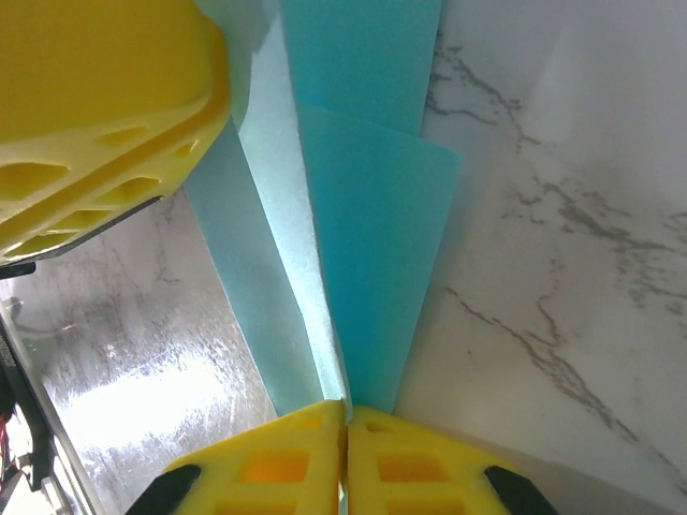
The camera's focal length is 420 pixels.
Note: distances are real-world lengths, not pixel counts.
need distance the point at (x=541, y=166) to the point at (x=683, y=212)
1.8 cm.
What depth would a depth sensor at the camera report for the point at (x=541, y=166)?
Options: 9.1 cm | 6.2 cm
6.2 cm
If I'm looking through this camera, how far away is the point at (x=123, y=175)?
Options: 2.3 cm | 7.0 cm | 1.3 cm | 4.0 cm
7.0 cm
